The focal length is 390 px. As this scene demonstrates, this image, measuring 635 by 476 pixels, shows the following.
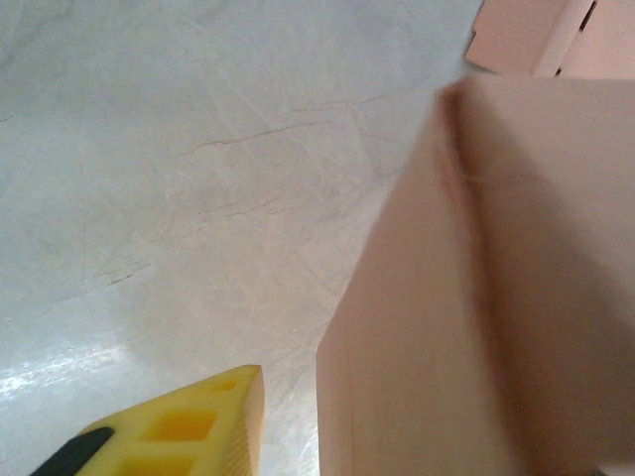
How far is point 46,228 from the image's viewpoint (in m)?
0.135

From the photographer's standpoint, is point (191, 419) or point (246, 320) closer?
point (191, 419)

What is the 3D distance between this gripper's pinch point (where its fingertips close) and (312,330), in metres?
0.129

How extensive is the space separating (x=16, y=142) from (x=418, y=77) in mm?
181

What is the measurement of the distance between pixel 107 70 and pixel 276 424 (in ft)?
0.652

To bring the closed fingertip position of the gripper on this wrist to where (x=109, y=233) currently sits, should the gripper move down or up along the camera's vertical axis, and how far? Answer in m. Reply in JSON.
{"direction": "up", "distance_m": 0.037}

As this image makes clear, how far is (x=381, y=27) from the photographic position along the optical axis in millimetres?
185

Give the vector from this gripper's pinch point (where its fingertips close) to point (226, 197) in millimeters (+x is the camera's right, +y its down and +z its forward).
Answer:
(-38, -53, 76)

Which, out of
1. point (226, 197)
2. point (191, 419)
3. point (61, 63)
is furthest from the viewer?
point (226, 197)

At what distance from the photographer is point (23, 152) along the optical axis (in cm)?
12.5

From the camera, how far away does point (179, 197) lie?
6.18 inches

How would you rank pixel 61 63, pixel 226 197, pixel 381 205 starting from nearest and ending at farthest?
pixel 61 63 → pixel 226 197 → pixel 381 205

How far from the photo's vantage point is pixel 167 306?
168 millimetres

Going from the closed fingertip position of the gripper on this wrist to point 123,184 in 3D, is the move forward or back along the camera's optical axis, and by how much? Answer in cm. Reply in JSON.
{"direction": "forward", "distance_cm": 5.1}

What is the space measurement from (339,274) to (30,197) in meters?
0.145

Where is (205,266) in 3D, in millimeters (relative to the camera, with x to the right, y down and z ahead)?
(-47, 12, 173)

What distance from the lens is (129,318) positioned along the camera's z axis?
16.1cm

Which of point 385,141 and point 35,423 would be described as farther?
point 385,141

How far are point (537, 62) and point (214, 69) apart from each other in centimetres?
18.0

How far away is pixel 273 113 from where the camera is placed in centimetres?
16.8

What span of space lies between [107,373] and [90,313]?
2.9 cm

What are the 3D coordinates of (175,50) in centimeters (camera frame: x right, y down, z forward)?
(-4.9, -6.9, 14.0)

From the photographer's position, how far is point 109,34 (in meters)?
0.128

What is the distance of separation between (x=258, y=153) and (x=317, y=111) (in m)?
0.035

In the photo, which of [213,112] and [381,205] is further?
[381,205]

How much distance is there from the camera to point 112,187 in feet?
0.468

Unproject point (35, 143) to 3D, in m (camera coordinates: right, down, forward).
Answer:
(-0.090, -0.031, 0.126)
